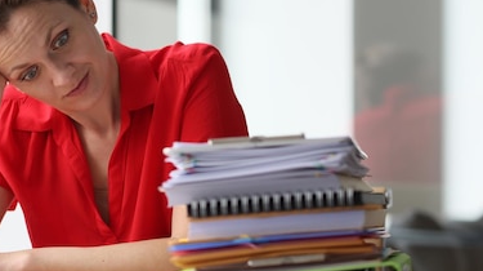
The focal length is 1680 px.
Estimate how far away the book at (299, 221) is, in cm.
209.2
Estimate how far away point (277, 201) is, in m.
2.086
